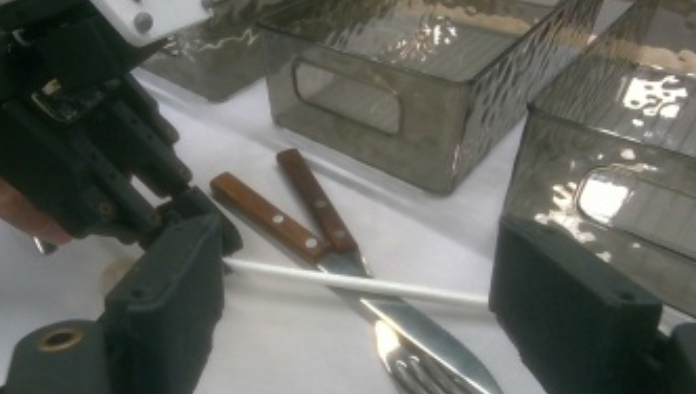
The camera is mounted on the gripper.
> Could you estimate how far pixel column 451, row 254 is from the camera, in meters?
Approximately 0.250 m.
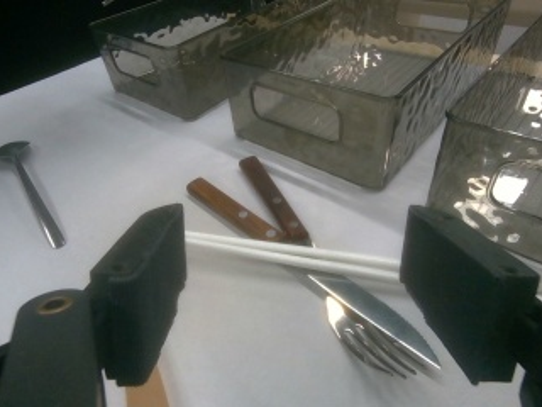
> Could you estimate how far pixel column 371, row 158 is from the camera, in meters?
Approximately 0.259 m.
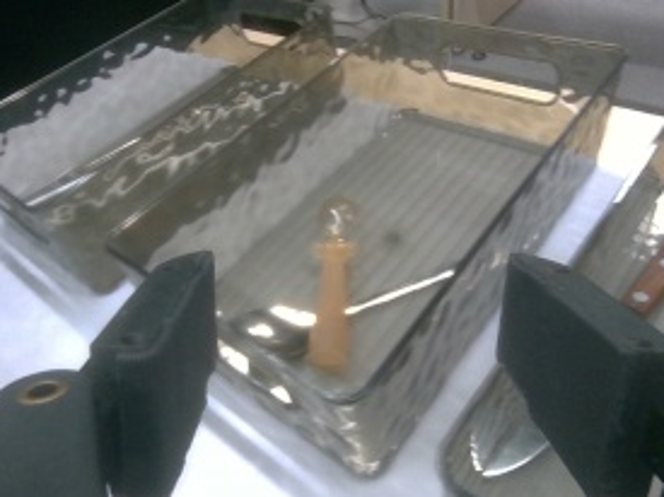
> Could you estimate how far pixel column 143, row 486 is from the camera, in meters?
Approximately 0.068 m.
